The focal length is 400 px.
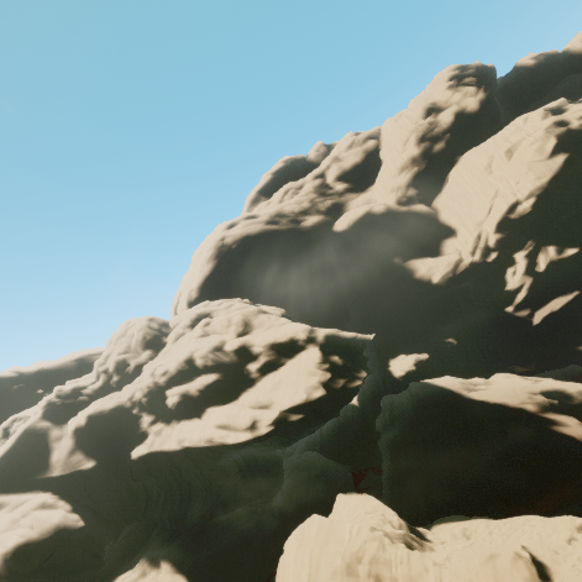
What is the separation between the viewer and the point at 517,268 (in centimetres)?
6122

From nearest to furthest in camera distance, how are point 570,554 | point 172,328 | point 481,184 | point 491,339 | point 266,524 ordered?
point 570,554 → point 266,524 → point 172,328 → point 491,339 → point 481,184

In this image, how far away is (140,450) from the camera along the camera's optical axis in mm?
34005

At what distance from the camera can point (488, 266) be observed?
64.8 m

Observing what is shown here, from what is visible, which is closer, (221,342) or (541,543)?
(541,543)

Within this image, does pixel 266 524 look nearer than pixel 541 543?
No

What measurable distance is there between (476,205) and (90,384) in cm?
6393

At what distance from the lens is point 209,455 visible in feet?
103

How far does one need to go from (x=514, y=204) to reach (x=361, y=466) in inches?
1757

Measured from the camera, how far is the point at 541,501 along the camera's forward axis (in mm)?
27531

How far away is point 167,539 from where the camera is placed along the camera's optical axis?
31.8 m

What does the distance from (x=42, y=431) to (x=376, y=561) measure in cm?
3716

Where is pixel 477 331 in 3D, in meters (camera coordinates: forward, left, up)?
(60.24, -28.36, -6.20)

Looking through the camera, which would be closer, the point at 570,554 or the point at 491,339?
the point at 570,554

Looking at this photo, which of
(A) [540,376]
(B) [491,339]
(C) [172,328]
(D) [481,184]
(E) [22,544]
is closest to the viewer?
(E) [22,544]

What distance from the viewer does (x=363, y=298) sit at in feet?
245

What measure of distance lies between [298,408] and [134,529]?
1851cm

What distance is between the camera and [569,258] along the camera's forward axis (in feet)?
187

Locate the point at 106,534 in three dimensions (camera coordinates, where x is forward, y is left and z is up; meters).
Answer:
(34.10, 15.71, -20.75)

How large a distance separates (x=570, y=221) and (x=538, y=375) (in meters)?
23.8

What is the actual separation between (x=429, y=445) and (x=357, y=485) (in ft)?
60.8

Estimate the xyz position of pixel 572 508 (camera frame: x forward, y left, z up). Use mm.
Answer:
(25410, -17936, -13849)

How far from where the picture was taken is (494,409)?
3207 centimetres
